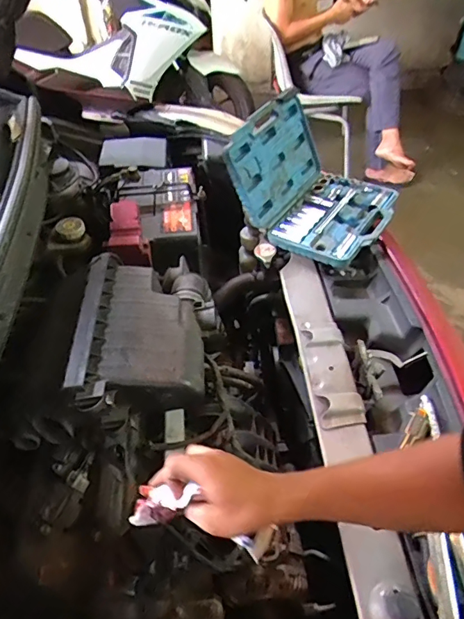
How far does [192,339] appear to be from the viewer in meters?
0.673

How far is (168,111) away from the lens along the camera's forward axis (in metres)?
1.157

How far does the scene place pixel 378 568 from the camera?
52.7 centimetres

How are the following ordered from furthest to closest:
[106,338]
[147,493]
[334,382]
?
[334,382] → [106,338] → [147,493]

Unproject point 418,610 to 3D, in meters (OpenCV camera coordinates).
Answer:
(0.198, 0.319, 0.491)

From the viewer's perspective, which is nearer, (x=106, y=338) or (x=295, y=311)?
(x=106, y=338)

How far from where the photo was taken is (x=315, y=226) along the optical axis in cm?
90.0

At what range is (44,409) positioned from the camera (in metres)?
0.593

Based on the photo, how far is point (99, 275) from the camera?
2.318ft

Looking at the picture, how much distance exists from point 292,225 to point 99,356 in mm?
487

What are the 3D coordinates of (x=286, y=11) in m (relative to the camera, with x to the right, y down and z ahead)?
(0.215, -1.182, 1.837)

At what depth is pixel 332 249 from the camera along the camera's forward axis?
85.1 cm

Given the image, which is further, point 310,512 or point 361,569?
point 361,569

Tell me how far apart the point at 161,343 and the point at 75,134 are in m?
0.680

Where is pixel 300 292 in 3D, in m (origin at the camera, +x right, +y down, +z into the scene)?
(0.122, -0.030, 0.824)

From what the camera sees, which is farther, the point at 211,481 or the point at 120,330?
the point at 120,330

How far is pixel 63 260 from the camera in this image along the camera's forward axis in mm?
850

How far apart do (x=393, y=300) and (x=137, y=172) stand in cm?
59.0

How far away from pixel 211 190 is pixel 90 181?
0.923 feet

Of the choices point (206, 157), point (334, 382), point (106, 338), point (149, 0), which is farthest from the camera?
point (149, 0)

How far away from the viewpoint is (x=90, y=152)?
1.085 m

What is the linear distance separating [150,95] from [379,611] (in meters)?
2.063

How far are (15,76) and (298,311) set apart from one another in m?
0.801
